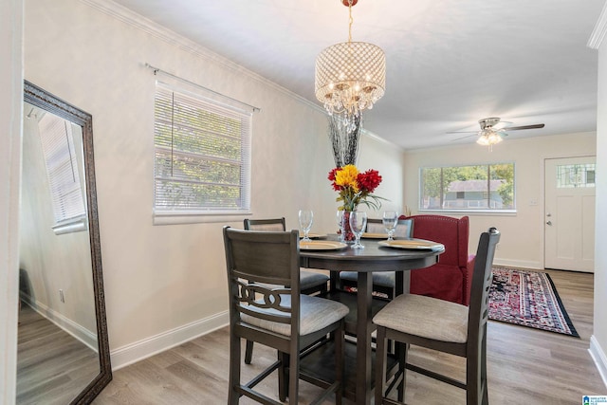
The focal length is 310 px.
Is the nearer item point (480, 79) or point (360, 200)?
point (360, 200)

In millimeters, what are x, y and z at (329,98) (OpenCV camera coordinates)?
(194, -777, 2281)

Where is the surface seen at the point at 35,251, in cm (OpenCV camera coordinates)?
(-129, 24, 147)

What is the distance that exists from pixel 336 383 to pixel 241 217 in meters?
1.83

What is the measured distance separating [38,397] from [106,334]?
21.0 inches

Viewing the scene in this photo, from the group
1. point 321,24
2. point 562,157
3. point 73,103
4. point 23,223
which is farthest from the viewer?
point 562,157

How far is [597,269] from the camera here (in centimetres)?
231

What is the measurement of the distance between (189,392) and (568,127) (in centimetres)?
650

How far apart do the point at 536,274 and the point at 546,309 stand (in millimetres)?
2237

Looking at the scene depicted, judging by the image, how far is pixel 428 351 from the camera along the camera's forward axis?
7.85 feet

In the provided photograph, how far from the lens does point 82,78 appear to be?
6.40 ft

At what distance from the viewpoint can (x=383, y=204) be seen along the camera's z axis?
21.0 feet

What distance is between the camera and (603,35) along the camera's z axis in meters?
2.25

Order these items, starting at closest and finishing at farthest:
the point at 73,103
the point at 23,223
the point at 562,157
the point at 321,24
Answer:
1. the point at 23,223
2. the point at 73,103
3. the point at 321,24
4. the point at 562,157

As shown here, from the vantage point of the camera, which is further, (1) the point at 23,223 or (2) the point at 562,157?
(2) the point at 562,157

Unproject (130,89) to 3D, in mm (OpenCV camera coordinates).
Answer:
(-1240, -808, 2193)

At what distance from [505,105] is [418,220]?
2.35m

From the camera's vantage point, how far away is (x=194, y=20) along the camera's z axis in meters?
2.26

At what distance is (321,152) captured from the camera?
422 centimetres

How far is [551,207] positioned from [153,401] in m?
6.81

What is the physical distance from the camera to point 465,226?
2783mm

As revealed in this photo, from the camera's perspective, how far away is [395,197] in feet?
22.9

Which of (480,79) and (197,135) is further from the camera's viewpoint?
(480,79)
